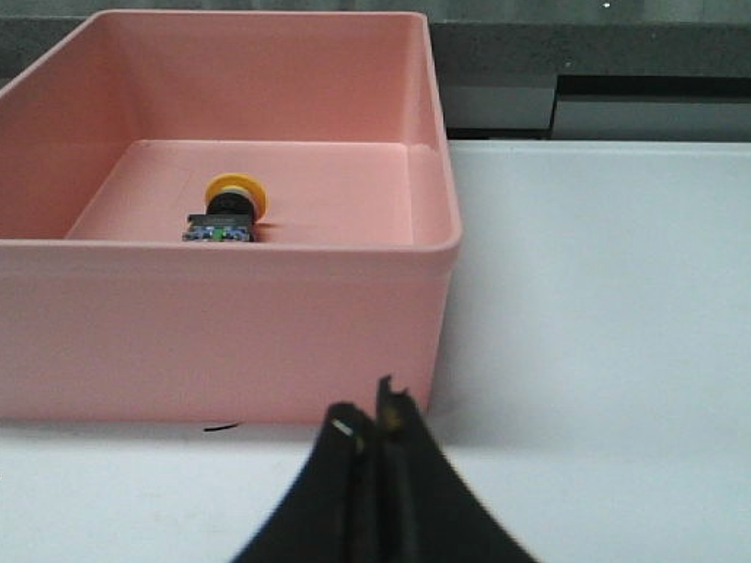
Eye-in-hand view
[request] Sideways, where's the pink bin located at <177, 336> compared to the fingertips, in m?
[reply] Left: 0.078 meters.
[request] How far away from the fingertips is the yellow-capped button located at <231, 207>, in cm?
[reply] 32.5 centimeters.
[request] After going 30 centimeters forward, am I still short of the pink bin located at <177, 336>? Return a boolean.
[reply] False
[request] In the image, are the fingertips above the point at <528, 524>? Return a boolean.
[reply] True.
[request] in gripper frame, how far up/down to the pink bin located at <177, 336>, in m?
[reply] Down: 0.061 meters.
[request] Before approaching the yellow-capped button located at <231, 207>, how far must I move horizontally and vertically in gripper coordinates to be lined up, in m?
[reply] Left: 0.082 meters and down: 0.050 meters.
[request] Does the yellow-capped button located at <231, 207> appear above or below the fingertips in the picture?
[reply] Above.
